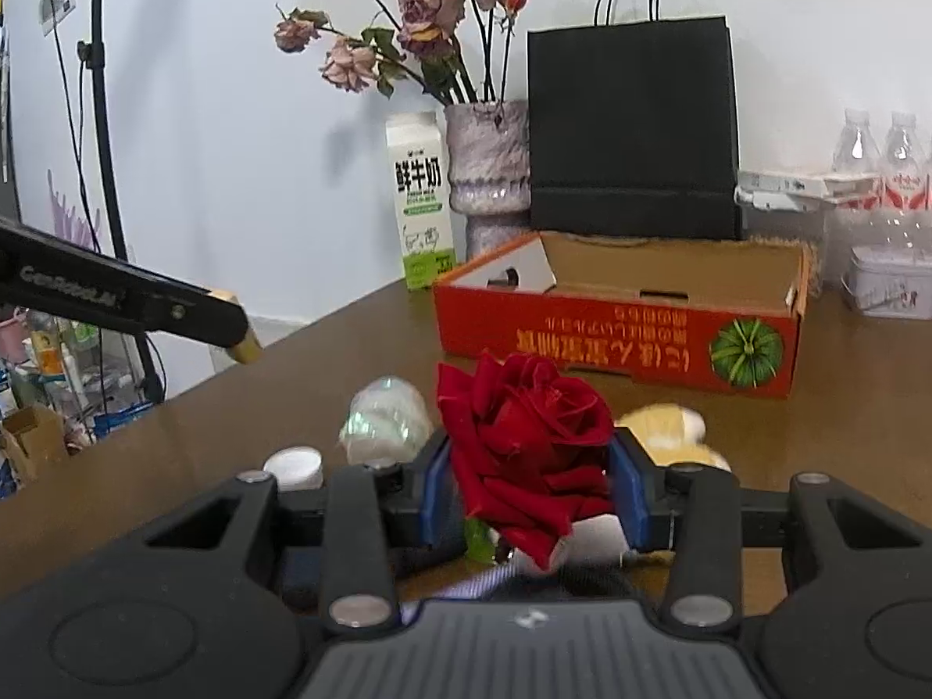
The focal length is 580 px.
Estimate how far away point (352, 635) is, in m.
0.052
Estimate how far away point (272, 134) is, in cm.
104.7
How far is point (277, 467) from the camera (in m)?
0.353
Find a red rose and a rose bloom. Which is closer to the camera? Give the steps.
Red rose: at (530, 431), depth ≈ 12.6 cm
Rose bloom: at (351, 62), depth ≈ 65.2 cm
Compare the depths: 12.6 < 65.2
Closer: red rose
